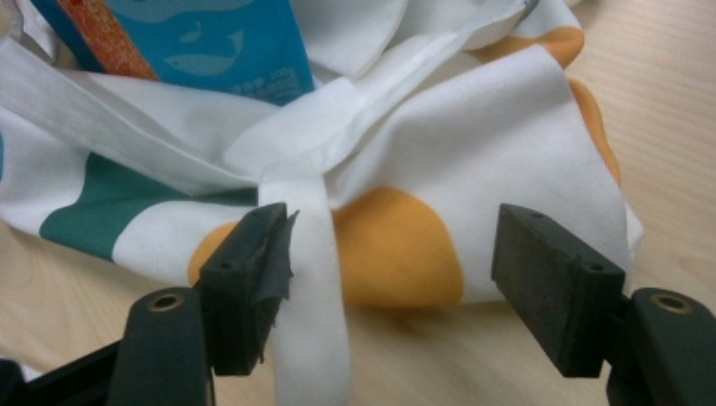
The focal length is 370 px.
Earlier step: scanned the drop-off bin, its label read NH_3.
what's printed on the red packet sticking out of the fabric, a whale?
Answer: Whale yes, but the packet's mostly blue
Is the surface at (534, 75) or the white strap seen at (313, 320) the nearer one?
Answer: the white strap seen at (313, 320)
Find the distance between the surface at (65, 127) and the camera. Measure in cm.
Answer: 15.6 cm
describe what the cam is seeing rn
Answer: A white fabric bag with orange and green shapes lies between two black gripper fingers, with a blue packet poking out at the top.
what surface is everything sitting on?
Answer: Light wood-grain surface
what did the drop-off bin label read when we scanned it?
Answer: The bin label read NH_3.
